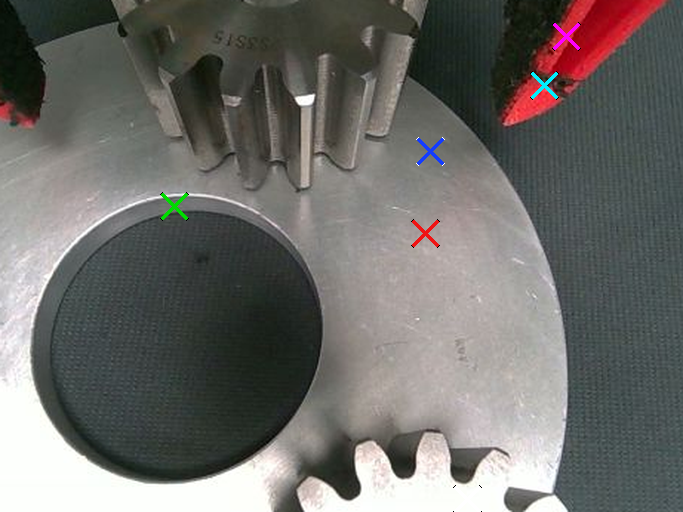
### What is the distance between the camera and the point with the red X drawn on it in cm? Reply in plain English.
Depth: 10.6 cm.

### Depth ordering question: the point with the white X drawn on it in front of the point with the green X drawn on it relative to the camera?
Yes

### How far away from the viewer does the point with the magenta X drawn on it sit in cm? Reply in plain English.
That's 7.5 cm.

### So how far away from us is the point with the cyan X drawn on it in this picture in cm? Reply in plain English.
That's 8.5 cm.

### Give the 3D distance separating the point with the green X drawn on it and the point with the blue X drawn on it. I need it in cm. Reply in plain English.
That's roughly 5.1 cm.

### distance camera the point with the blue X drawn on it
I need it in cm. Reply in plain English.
Its depth is about 11.2 cm.

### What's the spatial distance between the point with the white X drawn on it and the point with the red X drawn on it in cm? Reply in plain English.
I'd say 5.1 cm.

